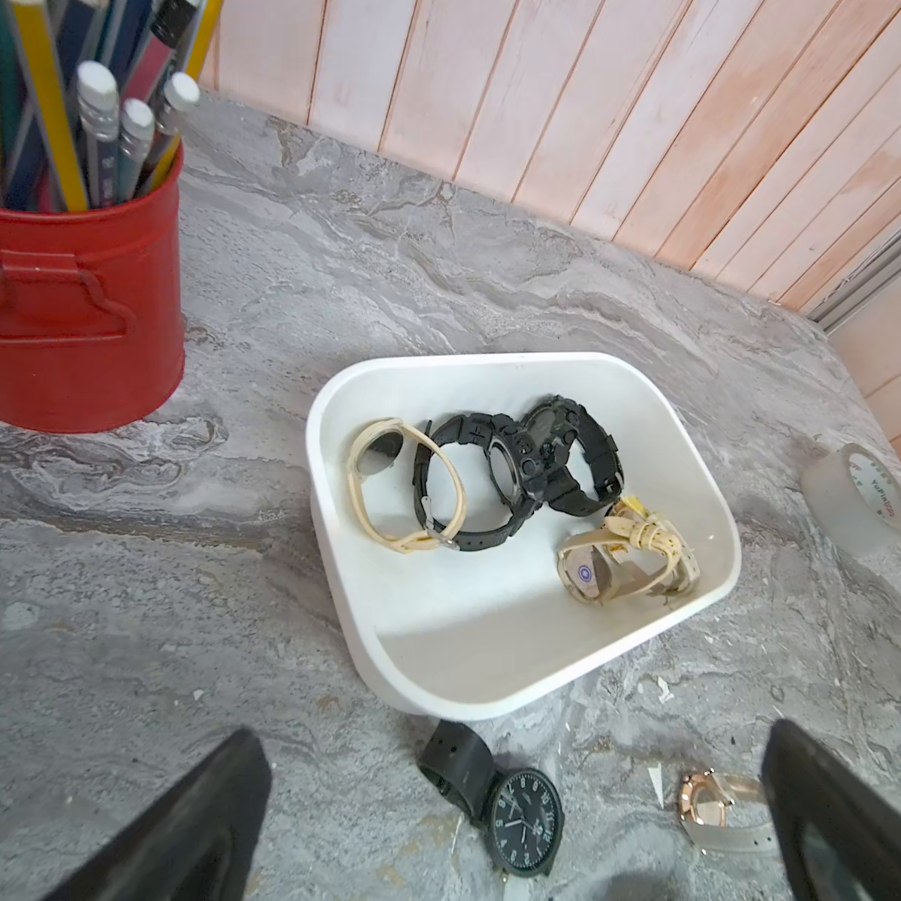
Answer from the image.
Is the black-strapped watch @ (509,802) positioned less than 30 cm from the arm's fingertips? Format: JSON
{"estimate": true}
